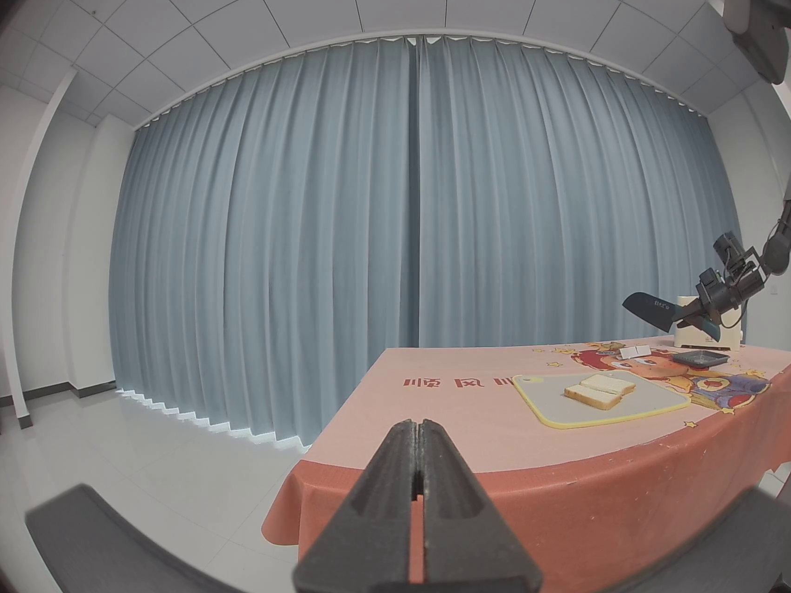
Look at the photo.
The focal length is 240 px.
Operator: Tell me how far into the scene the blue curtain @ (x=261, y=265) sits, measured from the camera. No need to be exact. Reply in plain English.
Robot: Estimated at 1.29 m.
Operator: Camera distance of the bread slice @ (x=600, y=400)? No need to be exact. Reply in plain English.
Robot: Approximately 0.26 m.
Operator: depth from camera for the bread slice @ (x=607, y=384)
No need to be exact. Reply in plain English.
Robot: Around 0.31 m.
